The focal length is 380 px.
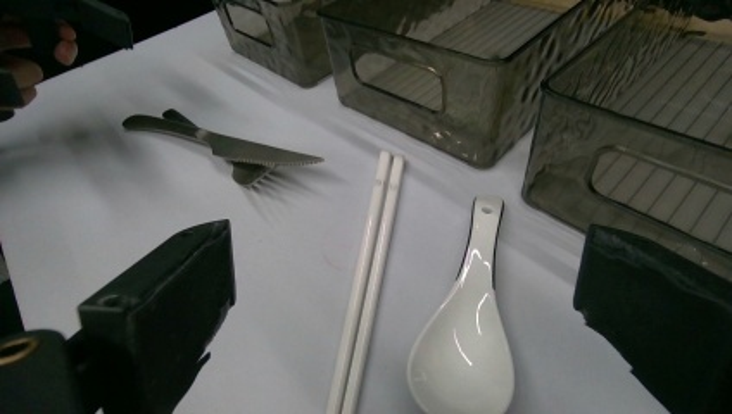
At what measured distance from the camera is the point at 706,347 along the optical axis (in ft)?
0.200

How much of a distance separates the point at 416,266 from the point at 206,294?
0.475 feet

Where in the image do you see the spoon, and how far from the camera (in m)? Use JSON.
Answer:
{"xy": [466, 337], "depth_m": 0.171}

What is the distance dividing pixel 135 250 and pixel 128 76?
282 mm

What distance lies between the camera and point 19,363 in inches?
1.93

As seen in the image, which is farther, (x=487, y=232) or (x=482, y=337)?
(x=487, y=232)

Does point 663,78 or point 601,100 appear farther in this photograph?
point 663,78

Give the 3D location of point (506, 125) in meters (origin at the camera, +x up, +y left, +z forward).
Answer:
(0.050, -0.086, 0.229)

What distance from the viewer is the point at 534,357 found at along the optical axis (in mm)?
164

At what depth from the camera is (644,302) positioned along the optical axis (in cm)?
7.1

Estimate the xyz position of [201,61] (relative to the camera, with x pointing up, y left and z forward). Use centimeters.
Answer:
(16.6, 18.7, 42.5)

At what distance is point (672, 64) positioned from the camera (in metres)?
0.292

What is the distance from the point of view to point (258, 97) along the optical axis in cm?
35.3

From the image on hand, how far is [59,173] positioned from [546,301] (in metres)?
0.383

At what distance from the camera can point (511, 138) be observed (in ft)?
0.804

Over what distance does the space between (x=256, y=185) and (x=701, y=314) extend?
0.251 m

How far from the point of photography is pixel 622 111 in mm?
262

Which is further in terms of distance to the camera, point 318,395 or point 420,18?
point 420,18
